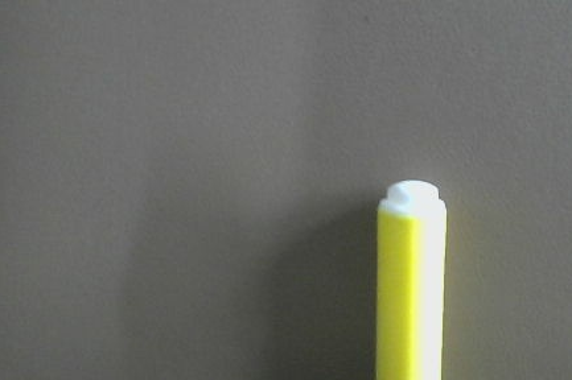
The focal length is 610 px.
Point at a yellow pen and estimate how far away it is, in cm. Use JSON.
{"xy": [411, 213], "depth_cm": 13.9}
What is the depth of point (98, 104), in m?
0.150
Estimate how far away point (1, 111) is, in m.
0.150
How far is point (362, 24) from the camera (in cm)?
14.9
